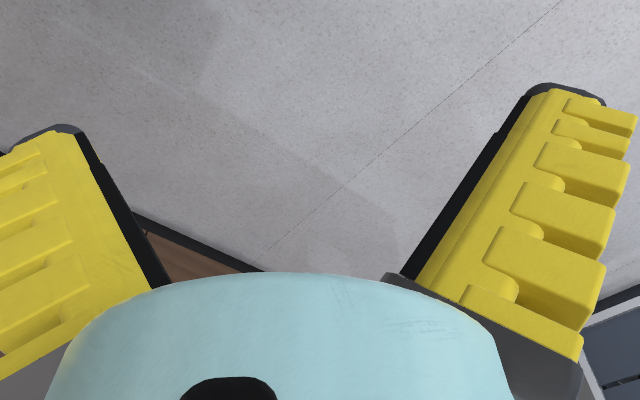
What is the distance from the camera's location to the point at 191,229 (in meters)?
1.668

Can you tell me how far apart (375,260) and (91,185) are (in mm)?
1757

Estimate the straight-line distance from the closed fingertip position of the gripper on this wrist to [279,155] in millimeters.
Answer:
1303

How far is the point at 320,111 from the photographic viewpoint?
128.7 cm

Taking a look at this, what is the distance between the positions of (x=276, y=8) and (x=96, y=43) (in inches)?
19.52

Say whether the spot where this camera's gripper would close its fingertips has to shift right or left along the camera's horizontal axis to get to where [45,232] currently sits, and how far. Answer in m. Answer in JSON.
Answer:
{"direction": "left", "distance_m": 0.046}

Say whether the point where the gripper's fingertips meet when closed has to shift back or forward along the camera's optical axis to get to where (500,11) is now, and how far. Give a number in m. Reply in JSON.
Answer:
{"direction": "forward", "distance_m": 0.961}

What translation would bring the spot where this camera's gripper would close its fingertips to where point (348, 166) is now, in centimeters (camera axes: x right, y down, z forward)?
(10.1, -10.0, 132.2)

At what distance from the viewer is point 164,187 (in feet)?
4.952

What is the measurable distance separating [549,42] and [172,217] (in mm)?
1358

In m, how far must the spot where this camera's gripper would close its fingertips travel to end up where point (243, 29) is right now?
1.101

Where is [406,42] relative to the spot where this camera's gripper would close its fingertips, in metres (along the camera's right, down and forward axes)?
(0.235, -0.407, 1.018)

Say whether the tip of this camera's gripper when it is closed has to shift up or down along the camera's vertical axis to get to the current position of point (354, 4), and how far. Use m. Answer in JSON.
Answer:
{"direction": "up", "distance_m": 0.476}

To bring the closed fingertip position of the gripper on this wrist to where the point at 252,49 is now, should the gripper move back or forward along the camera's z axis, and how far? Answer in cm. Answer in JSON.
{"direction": "forward", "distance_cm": 103.2}

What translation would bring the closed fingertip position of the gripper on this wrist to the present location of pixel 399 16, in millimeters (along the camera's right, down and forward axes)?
(208, -455, 970)

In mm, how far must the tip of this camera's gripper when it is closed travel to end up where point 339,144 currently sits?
1270

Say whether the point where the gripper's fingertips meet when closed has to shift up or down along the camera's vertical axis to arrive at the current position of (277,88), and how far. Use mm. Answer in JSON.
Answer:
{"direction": "up", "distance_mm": 310}

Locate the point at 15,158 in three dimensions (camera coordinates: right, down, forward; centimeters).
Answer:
(-7.1, -1.0, 9.9)

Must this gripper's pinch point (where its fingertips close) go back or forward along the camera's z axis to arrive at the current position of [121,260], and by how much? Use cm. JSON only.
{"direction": "back", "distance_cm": 4.3}

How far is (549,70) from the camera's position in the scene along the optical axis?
1.192 meters
